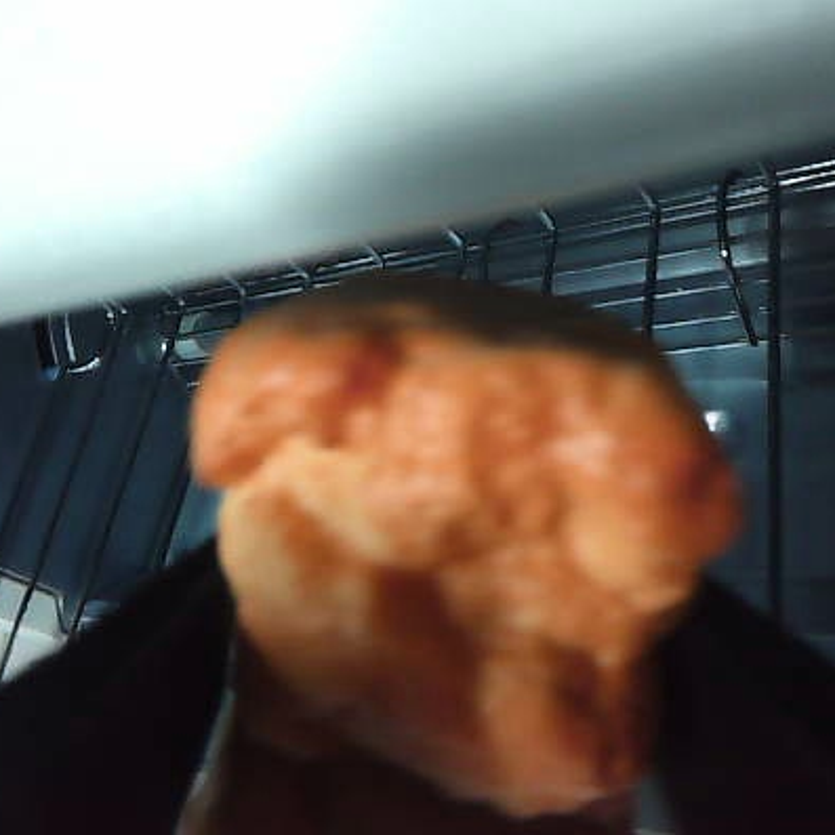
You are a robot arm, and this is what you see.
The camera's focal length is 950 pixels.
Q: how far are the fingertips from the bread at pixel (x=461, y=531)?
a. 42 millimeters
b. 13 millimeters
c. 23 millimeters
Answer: a.
